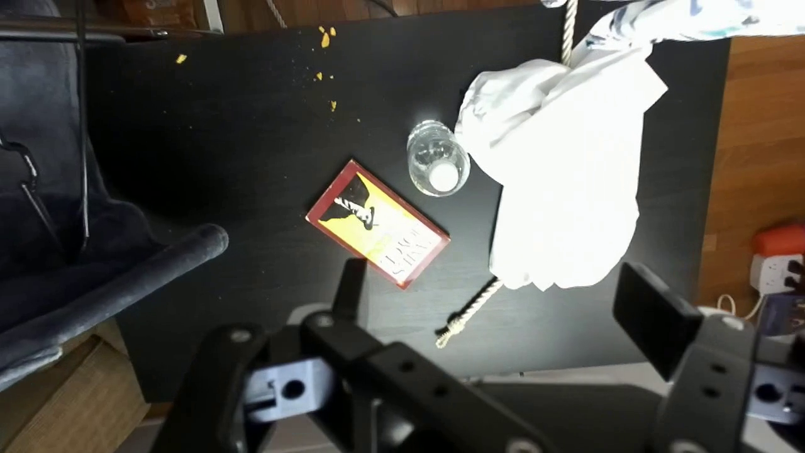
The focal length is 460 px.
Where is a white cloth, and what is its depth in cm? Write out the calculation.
Position in the image: (566, 182)
Edges: (496, 71), (637, 186)
Span in pixels = √((637 − 496)² + (186 − 71)²) = 182 px
True span ≈ 22.8 cm
Depth = focal length × true span ÷ span in pixels = 460 × 22.8 ÷ 182 = 57.6 cm
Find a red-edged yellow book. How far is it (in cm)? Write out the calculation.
Position in the image: (377, 226)
Edges: (327, 187), (427, 266)
Span in pixels = √((427 − 327)² + (266 − 187)²) = 127 px
True span ≈ 18.4 cm
Depth = focal length × true span ÷ span in pixels = 460 × 18.4 ÷ 127 = 66.6 cm
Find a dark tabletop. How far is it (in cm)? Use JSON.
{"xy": [252, 126], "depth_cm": 61.7}
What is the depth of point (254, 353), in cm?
10.2
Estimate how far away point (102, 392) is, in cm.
78.4
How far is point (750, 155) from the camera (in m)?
1.109
